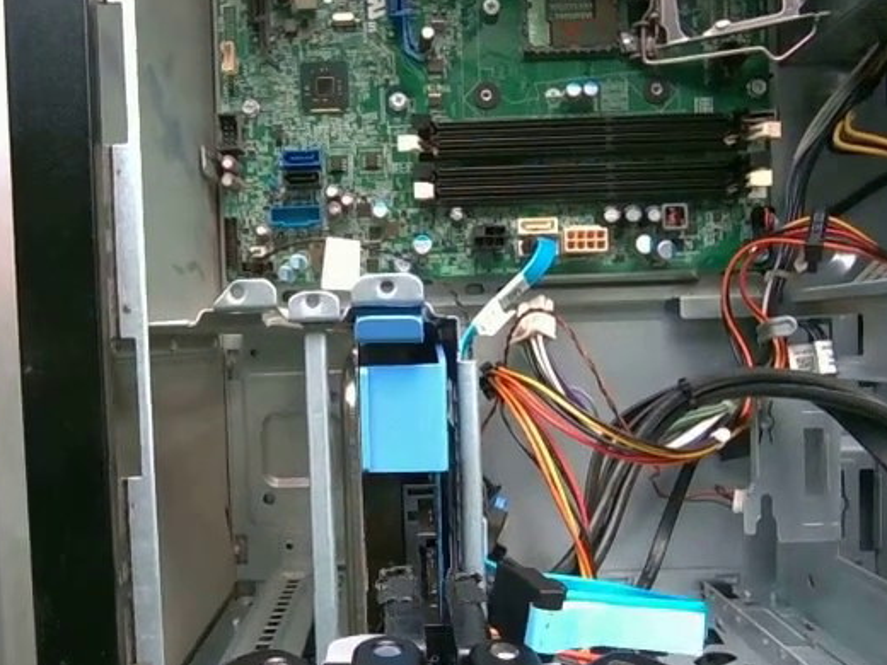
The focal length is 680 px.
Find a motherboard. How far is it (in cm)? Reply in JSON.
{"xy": [442, 103], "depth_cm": 29.9}
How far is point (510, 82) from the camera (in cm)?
29.7
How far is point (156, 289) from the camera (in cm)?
22.4
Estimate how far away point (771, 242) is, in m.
0.27
